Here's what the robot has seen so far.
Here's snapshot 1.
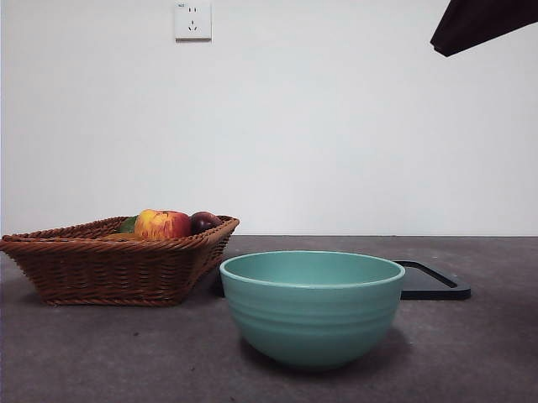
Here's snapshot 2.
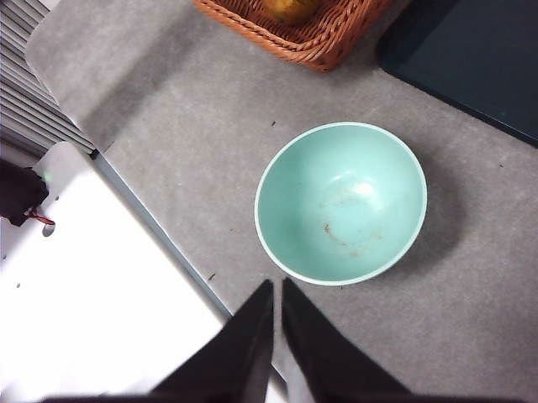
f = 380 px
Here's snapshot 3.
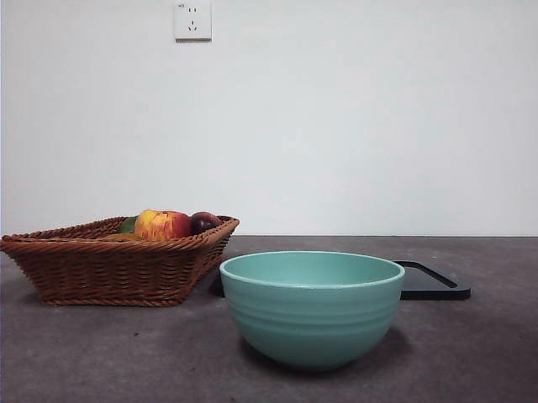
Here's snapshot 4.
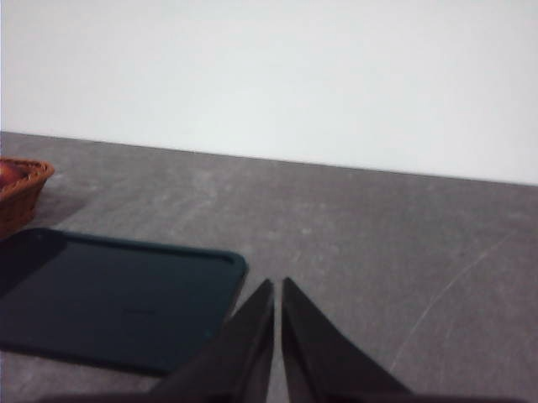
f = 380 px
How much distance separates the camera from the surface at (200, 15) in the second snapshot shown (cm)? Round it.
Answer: 47 cm
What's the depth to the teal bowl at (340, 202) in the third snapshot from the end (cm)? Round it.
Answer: 32 cm
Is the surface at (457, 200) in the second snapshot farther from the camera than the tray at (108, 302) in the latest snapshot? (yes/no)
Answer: no
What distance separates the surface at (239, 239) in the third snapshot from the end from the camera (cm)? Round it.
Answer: 34 cm
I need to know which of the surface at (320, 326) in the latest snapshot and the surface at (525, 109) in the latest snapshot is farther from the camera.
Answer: the surface at (525, 109) in the latest snapshot
